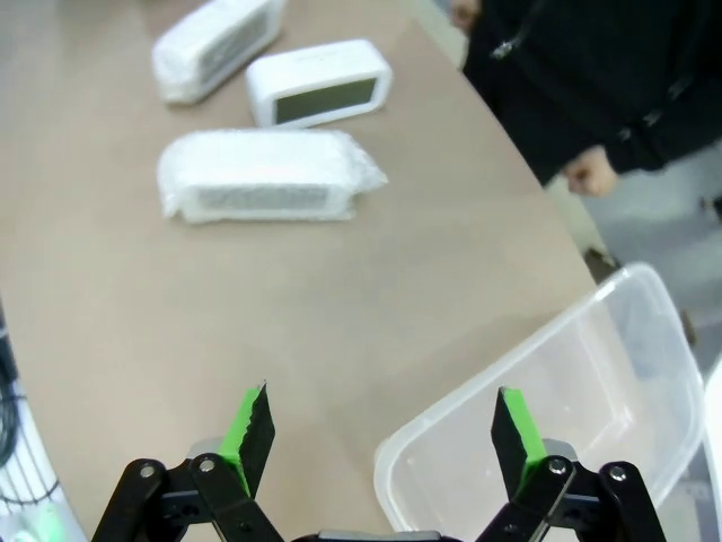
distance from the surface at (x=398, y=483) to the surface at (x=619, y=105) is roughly 55.4 centimeters
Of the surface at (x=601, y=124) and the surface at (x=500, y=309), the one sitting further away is the surface at (x=601, y=124).
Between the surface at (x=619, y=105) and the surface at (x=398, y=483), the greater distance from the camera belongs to the surface at (x=619, y=105).
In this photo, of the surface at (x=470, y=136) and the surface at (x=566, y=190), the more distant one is the surface at (x=566, y=190).
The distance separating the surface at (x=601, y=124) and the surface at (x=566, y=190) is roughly 121.4 centimeters.
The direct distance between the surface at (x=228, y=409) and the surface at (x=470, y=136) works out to 38.9 centimeters.
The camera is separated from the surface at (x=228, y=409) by 32.0 centimeters.
